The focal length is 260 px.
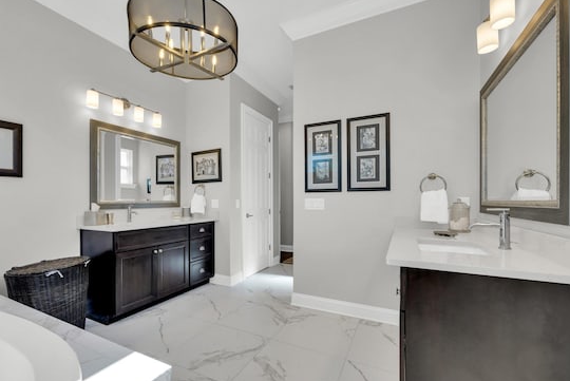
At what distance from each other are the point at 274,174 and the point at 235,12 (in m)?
2.48

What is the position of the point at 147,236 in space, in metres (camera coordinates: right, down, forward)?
(-1.38, 0.47, 2.48)

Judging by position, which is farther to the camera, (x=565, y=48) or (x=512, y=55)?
(x=512, y=55)

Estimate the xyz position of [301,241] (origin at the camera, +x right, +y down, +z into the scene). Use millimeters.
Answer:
(162, 535, 2699)

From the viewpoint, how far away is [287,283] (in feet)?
11.2

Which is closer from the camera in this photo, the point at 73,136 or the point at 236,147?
the point at 73,136

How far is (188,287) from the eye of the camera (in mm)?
2968

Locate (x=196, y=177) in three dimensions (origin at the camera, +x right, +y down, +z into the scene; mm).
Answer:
(-1243, -173, 3528)

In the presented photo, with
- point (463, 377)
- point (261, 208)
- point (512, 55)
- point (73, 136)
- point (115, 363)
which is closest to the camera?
point (115, 363)

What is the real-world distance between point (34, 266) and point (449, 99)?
140 inches

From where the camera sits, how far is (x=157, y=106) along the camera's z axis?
321 centimetres

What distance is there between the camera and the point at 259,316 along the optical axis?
241cm

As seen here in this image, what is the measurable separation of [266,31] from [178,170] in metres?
2.03

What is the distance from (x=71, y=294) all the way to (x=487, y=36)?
3.37 metres

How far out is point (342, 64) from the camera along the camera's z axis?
258cm

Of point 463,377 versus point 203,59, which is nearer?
point 463,377

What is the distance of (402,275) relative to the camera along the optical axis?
1050 millimetres

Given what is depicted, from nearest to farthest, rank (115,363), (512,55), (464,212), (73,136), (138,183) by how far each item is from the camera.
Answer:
(115,363) < (512,55) < (464,212) < (73,136) < (138,183)

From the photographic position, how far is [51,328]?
3.31ft

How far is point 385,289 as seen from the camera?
2345mm

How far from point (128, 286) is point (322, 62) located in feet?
9.40

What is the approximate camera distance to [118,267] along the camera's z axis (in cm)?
220

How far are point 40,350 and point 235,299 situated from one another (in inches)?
86.3
